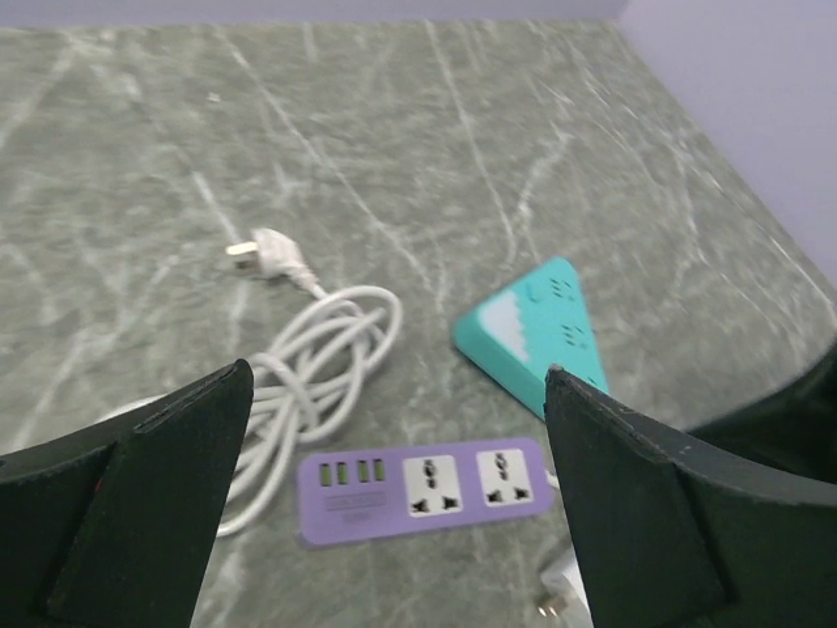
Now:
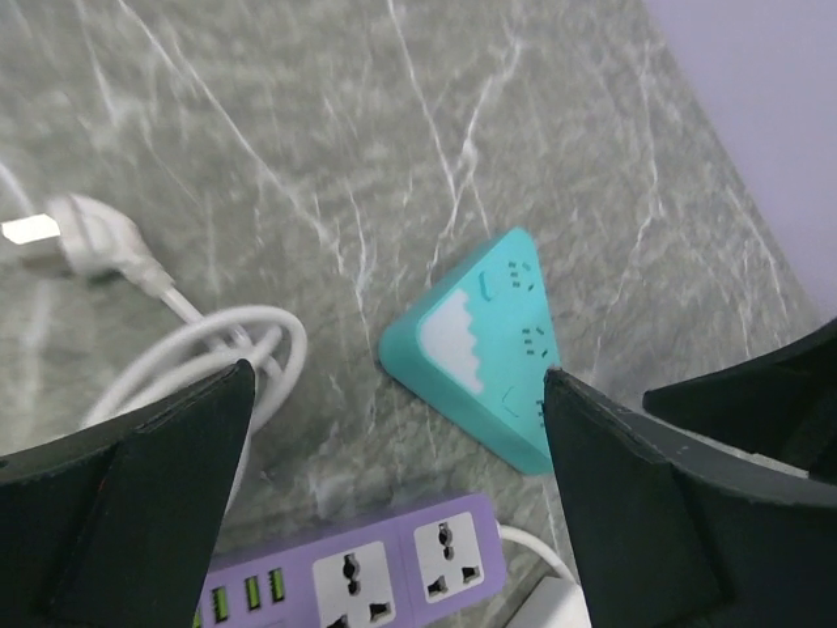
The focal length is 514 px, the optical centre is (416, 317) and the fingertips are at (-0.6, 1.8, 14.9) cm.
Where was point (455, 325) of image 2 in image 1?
[506, 313]
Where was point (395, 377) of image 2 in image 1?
[465, 353]
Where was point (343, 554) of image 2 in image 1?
[424, 458]
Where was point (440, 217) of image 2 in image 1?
[500, 255]
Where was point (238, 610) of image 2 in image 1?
[354, 480]
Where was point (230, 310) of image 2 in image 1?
[348, 289]
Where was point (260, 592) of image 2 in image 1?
[368, 471]
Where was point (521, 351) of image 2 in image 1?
[561, 340]
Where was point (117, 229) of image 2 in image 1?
[288, 247]
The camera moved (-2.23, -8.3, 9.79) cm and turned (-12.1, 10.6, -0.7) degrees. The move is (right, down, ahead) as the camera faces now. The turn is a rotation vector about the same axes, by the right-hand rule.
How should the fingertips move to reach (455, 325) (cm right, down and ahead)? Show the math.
Match in image 1: (506, 313)
Lens distortion: small
Without the rotation = (506, 313) rotated by (12.1, -10.6, 0.7) degrees = (411, 204)
Shift in y = 204 - 325 = -121 px
Pixels from centre = 204 - 317 = -113 px
Depth = (focal length * move down - pixels from centre * move ahead) / shift = (514 * (-8.3) - (-113) * 9.79) / (-121) = (-4266.2 - (-1106.27)) / (-121) = -3159.93 / (-121) = 26.1 cm
Right of the camera = (x - centre x) * depth / focal length = (455 - 416) * 26.1 / 514 = 2.0 cm
Down from the camera = (y - centre y) * depth / focal length = (325 - 317) * 26.1 / 514 = 0.4 cm
From the fingertips = (right, down, depth) - fingertips = (2.0, 0.4, 26.1) - (-0.6, 1.8, 14.9) = (2.6, -1.4, 11.2) cm
Is that point where the fingertips would close? no
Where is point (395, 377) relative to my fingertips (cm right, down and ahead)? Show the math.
Match in image 1: (465, 353)
Lens distortion: small
Without the rotation = (465, 353) rotated by (12.1, -10.6, 0.7) degrees = (370, 244)
Shift in y = 244 - 377 = -133 px
Pixels from centre = 244 - 317 = -73 px
Depth = (focal length * move down - pixels from centre * move ahead) / shift = (514 * (-8.3) - (-73) * 9.79) / (-133) = (-4266.2 - (-714.67)) / (-133) = -3551.53 / (-133) = 26.7 cm
Right of the camera = (x - centre x) * depth / focal length = (395 - 416) * 26.7 / 514 = -1.1 cm
Down from the camera = (y - centre y) * depth / focal length = (377 - 317) * 26.7 / 514 = 3.1 cm
From the fingertips = (right, down, depth) - fingertips = (-1.1, 3.1, 26.7) - (-0.6, 1.8, 14.9) = (-0.5, 1.3, 11.8) cm
Is that point where the fingertips would close? no
